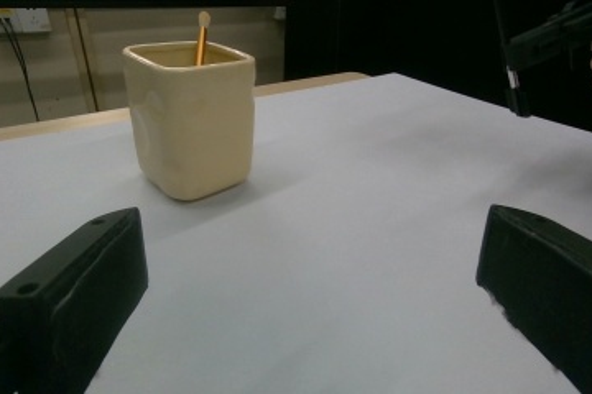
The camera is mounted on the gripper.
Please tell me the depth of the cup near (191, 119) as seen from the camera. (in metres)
approx. 0.252 m

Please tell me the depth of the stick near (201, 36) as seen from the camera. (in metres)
approx. 0.305 m

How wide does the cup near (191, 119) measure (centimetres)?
approx. 9.5 cm

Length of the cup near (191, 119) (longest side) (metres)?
approx. 0.138 m

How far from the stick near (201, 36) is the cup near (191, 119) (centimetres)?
approx. 9.8 cm

